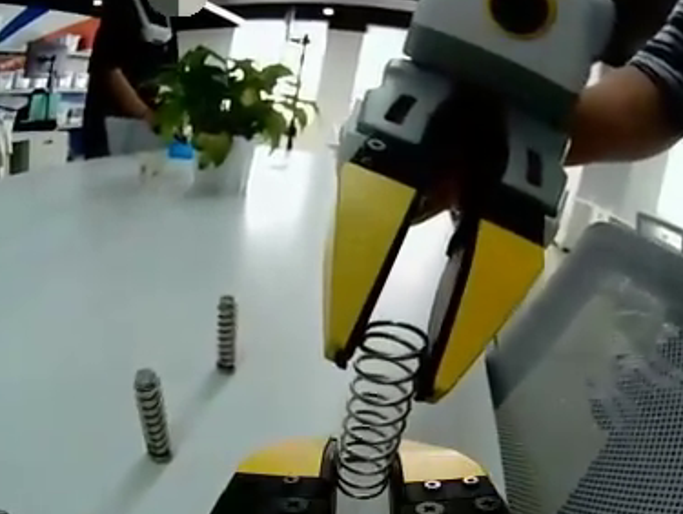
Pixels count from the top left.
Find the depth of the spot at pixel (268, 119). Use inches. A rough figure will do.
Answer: 29 in
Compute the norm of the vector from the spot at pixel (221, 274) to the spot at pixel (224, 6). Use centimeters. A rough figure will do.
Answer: 458 cm
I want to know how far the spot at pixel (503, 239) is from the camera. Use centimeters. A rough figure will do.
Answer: 9 cm
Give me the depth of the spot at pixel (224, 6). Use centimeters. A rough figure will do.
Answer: 369 cm
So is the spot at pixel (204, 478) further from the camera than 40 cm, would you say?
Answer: No
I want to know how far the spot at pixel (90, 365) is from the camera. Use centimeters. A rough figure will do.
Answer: 23 cm
